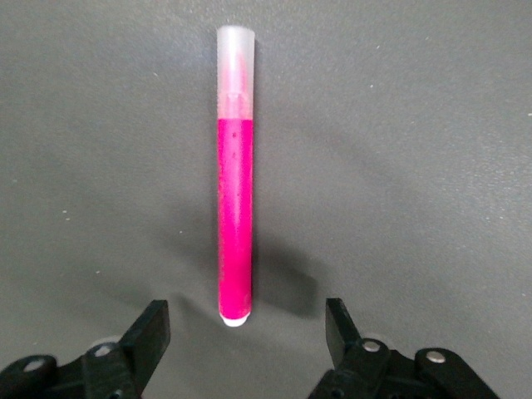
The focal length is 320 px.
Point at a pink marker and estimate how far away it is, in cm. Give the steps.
Pixel: (235, 216)
Edge pixels: (236, 26), (236, 326)
Span in pixels = 326 - 26 = 300 px
Real span: about 13.5 cm
Distance = focal length * real span / span in pixels = 320 * 13.5 / 300 = 14.4 cm
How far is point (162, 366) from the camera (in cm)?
18.3
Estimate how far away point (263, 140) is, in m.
0.150
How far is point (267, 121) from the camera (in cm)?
14.7
